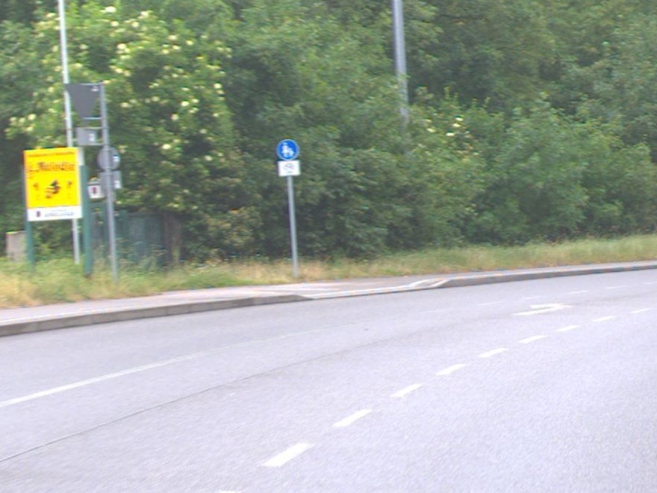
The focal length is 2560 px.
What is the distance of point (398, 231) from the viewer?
6029 cm

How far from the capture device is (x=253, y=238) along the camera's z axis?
2147 inches

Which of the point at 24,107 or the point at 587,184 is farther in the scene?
the point at 587,184

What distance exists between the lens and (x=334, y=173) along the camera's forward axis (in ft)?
185

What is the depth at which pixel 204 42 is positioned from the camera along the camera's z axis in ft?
178

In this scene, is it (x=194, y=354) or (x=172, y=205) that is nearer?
(x=194, y=354)

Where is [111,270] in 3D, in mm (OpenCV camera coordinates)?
(-3674, 413, 43392)

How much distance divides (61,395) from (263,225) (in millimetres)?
34074

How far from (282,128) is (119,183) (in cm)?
622

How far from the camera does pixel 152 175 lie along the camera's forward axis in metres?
53.6

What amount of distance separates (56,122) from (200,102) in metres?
3.04

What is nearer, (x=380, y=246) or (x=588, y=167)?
(x=380, y=246)

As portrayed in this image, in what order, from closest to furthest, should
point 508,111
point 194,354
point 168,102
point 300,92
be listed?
point 194,354 → point 168,102 → point 300,92 → point 508,111

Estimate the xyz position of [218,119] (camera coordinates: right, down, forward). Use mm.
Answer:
(-2295, -2631, 53451)

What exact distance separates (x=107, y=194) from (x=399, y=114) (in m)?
18.2

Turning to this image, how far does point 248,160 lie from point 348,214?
5782mm

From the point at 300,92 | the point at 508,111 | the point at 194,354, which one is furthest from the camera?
the point at 508,111

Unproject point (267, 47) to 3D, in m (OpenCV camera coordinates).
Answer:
(-1.31, -4.27, 55.30)

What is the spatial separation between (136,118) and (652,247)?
2393 cm

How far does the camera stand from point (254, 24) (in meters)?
57.0

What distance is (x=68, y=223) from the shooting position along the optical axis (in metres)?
54.5

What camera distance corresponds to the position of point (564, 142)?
7908cm

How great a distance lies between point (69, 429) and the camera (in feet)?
58.9
